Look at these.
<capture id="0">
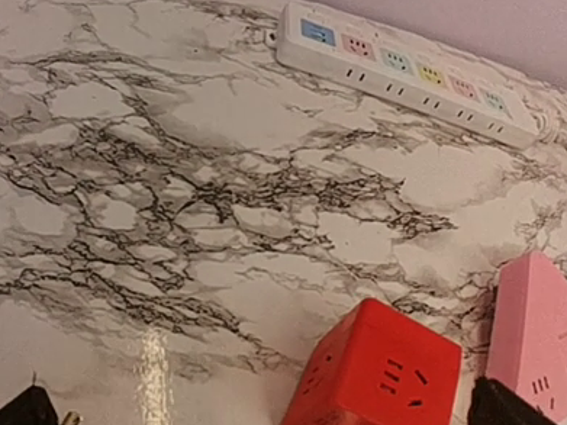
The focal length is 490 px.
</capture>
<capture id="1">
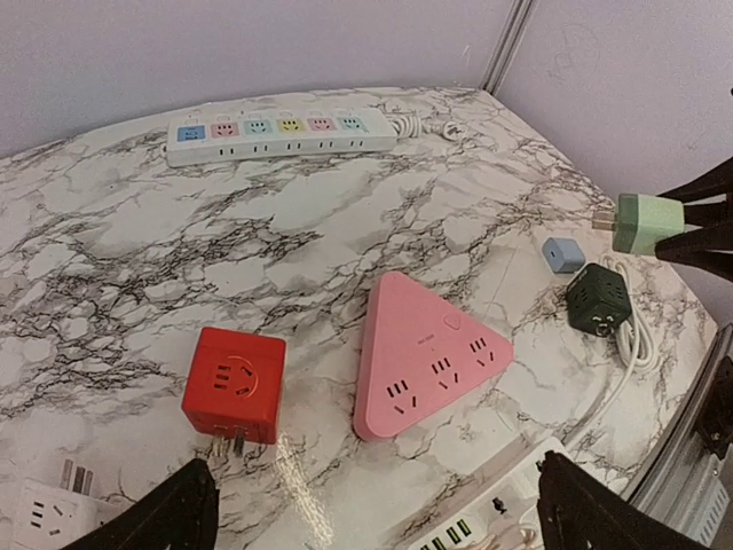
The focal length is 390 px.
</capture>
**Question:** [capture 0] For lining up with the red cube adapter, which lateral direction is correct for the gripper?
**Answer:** right

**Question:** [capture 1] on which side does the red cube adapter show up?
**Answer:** left

